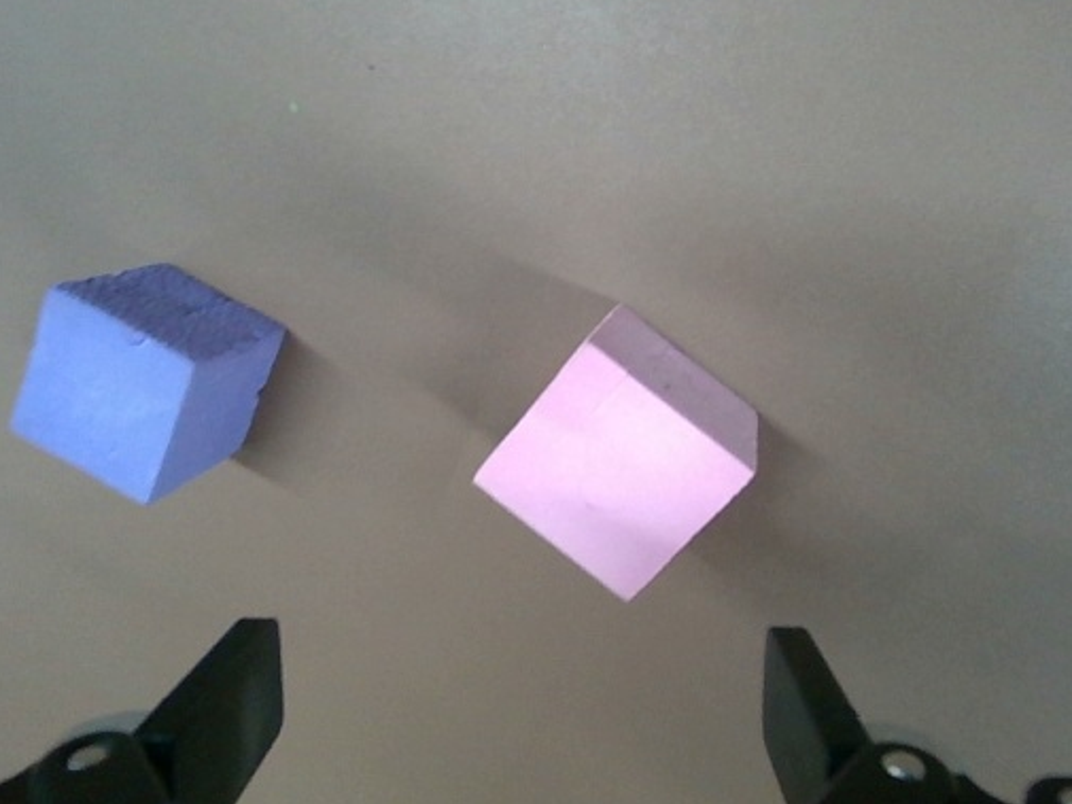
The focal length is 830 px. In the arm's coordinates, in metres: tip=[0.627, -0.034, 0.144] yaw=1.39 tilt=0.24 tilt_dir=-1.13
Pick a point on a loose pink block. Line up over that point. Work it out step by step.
Loose pink block: pixel (623, 457)
Going straight down, the gripper lands at: (599, 496)
Error right in the image ≈ 0.008 m
Error up in the image ≈ 0.013 m
Image right, in the arm's axes = (cos(yaw), sin(yaw)) = (cos(1.39), sin(1.39)) = (0.180, 0.984)
Image up, in the arm's axes = (-sin(yaw), cos(yaw)) = (-0.984, 0.180)
Move = error right · image right + error up · image up = 0.008 · (0.180, 0.984) + 0.013 · (-0.984, 0.180) = (-0.011, 0.010) m
Target = tip + move = (0.627, -0.034) + (-0.011, 0.010) = (0.616, -0.024) m
Length of the move = √((-0.011)² + 0.010²) = 0.015 m
Lined up already (within 0.02 m)? 0.015 < 0.02, so yes
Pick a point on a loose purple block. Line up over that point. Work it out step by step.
Loose purple block: pixel (143, 385)
Going straight down, the gripper lands at: (599, 496)
Error right in the image ≈ -0.156 m
Error up in the image ≈ 0.029 m
Image right, in the arm's axes = (cos(yaw), sin(yaw)) = (cos(1.39), sin(1.39)) = (0.180, 0.984)
Image up, in the arm's axes = (-sin(yaw), cos(yaw)) = (-0.984, 0.180)
Move = error right · image right + error up · image up = -0.156 · (0.180, 0.984) + 0.029 · (-0.984, 0.180) = (-0.057, -0.148) m
Target = tip + move = (0.627, -0.034) + (-0.057, -0.148) = (0.570, -0.182) m
Length of the move = √((-0.057)² + (-0.148)²) = 0.159 m
Lined up already (within 0.02 m)? 0.159 ≥ 0.02, so no
